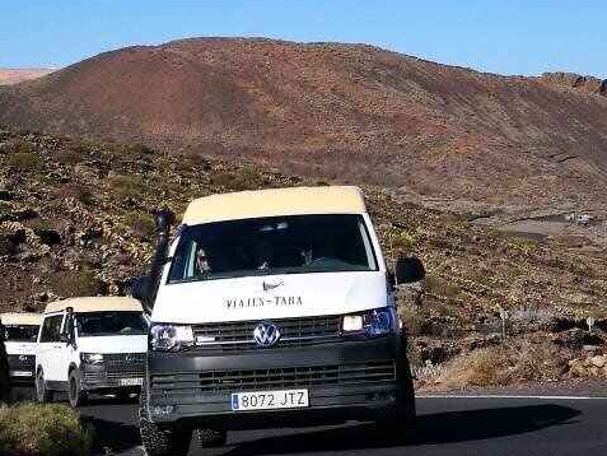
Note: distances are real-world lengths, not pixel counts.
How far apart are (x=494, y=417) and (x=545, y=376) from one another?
6824 millimetres

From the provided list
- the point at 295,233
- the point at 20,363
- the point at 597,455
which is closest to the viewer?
the point at 597,455

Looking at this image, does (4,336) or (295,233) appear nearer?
(295,233)

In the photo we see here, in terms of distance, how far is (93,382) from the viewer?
24861 millimetres

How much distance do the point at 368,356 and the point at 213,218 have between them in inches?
86.6

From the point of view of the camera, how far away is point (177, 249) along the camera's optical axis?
12275 mm

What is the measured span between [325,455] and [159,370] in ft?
4.83

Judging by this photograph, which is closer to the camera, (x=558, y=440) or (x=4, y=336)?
(x=558, y=440)

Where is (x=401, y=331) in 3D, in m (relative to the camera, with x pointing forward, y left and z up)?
(11.66, -0.80, -0.85)

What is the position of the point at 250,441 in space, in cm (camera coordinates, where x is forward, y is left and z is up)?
(1410, 54, -213)

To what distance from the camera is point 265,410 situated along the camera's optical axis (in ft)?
36.1

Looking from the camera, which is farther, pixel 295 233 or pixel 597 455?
pixel 295 233

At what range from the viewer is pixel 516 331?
3278 centimetres

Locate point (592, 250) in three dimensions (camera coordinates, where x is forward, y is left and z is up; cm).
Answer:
(7241, -1463, -112)

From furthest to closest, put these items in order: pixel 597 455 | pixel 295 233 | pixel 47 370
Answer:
pixel 47 370, pixel 295 233, pixel 597 455

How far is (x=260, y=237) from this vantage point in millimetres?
12383

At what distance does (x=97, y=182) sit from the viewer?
191 feet

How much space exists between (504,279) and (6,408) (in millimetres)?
40080

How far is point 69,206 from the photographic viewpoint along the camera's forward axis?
166 ft

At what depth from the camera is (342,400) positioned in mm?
11060

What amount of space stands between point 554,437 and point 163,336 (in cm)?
346

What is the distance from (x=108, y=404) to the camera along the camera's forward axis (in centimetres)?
2605

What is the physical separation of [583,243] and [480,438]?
209 feet
